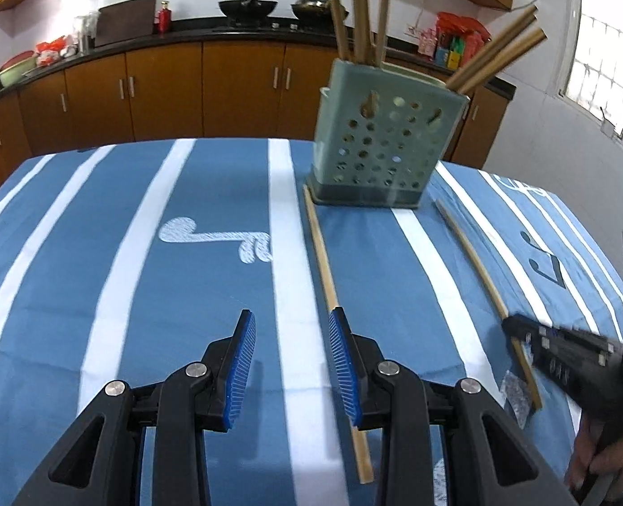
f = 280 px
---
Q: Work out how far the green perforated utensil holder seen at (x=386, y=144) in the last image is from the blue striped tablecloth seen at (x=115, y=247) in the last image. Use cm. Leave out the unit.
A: 26.0
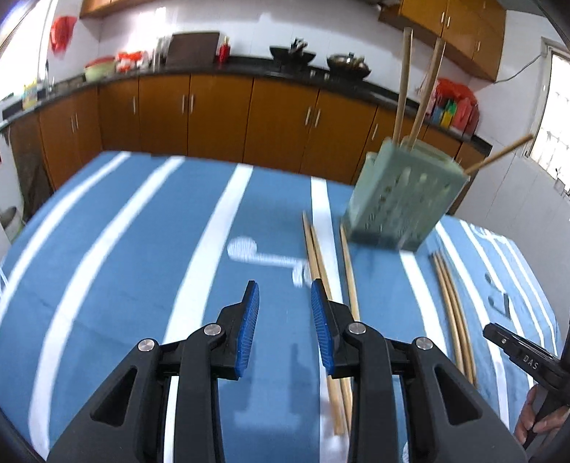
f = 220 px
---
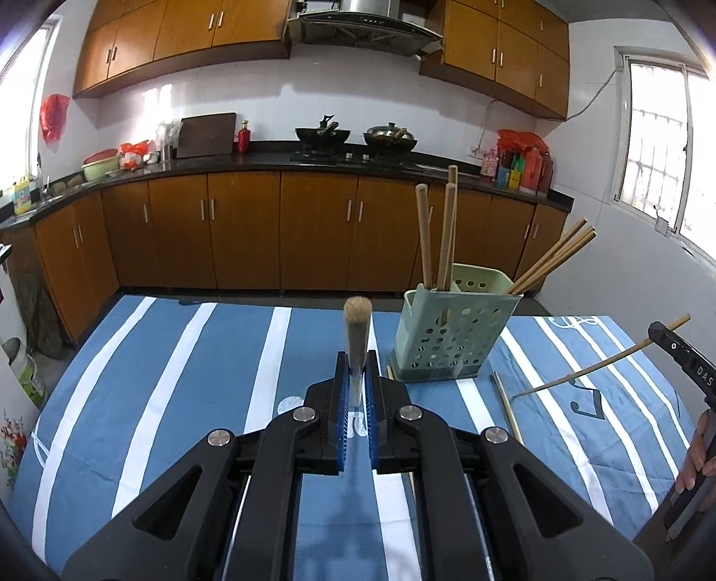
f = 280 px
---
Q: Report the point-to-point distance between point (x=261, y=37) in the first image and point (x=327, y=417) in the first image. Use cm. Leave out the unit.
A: 134.3
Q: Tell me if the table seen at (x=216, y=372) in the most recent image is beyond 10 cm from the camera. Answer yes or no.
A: yes
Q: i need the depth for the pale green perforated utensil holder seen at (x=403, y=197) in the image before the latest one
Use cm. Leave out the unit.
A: 23.6
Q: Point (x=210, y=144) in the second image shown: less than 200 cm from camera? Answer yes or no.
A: yes
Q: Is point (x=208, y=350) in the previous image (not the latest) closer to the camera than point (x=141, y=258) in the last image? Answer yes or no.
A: yes
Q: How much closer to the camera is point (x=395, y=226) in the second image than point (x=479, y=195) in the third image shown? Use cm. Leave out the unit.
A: 113.1
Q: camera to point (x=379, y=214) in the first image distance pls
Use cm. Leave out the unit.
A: 28.2
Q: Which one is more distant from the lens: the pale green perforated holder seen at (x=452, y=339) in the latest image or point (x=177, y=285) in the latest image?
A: point (x=177, y=285) in the latest image
